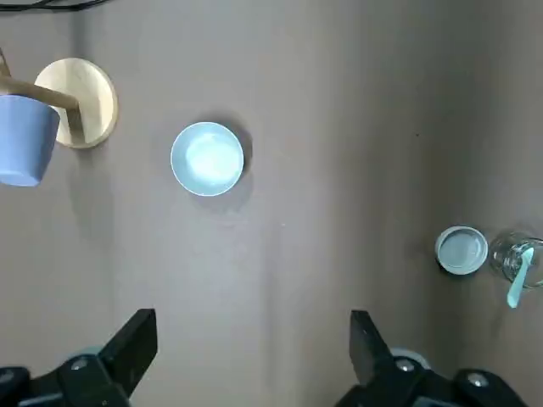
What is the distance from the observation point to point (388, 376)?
9.0 cm

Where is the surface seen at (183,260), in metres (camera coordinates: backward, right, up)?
(-0.606, -0.164, -0.097)

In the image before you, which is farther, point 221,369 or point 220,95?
point 221,369

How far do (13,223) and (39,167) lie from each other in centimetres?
27.9

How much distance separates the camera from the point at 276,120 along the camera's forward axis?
0.56m

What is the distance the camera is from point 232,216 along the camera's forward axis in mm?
590

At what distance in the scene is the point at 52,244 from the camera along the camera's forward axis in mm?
614

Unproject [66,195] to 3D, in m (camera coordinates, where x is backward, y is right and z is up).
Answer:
(-0.599, -0.379, 0.023)

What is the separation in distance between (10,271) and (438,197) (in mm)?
803

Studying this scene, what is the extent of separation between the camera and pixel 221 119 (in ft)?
1.86

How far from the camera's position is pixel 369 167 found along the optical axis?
56.5 cm

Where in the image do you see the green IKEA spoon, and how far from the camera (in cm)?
[517,280], 49.4 cm

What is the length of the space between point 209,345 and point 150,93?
474mm

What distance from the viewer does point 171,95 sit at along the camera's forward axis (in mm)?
565

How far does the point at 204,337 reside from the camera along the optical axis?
62.5 centimetres

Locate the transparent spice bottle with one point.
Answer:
[514, 259]

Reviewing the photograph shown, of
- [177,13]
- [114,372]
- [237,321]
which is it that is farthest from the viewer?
[237,321]

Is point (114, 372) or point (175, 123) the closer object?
point (114, 372)

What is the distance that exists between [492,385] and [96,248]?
653 mm
